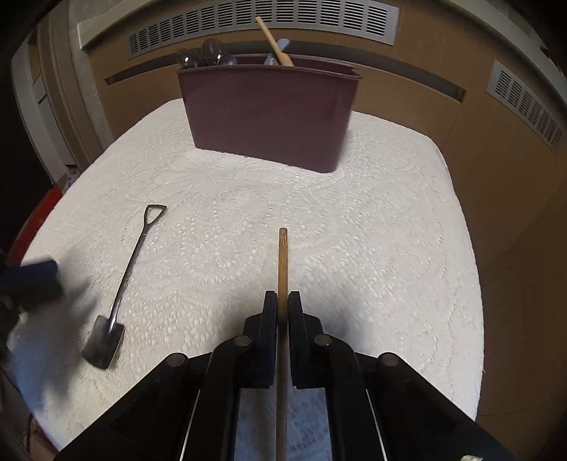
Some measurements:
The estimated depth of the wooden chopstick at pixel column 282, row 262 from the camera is 15 centimetres.
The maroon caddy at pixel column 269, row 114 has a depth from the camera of 17 centimetres.
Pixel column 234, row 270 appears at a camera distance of 15 centimetres.
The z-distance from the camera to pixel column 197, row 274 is 14 centimetres.
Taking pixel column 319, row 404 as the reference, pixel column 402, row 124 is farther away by 22 centimetres.
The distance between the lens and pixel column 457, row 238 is 17 centimetres.
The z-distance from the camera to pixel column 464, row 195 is 36 centimetres.
